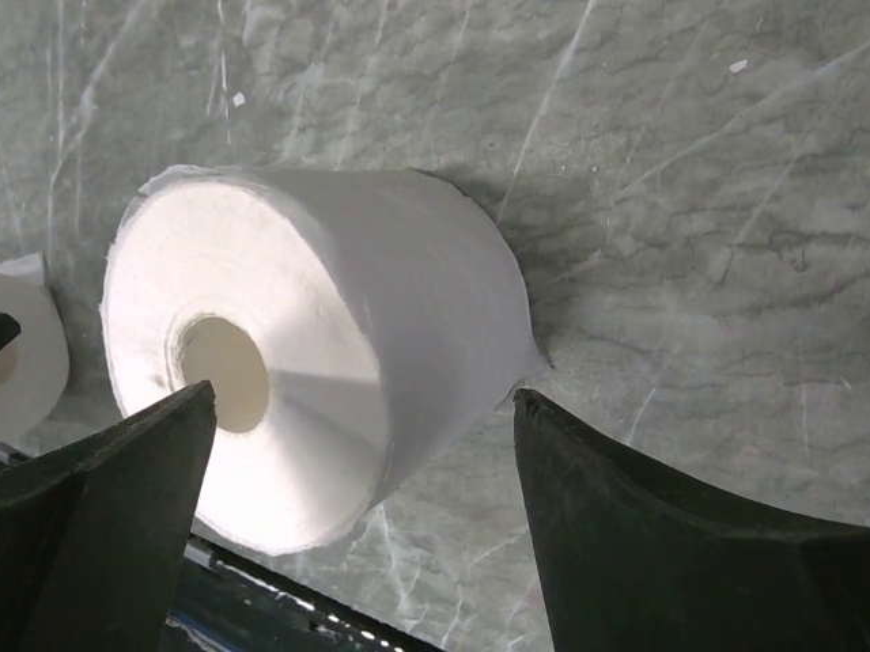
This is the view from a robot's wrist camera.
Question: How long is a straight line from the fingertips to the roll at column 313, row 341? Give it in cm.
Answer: Around 1.9 centimetres to the roll at column 313, row 341.

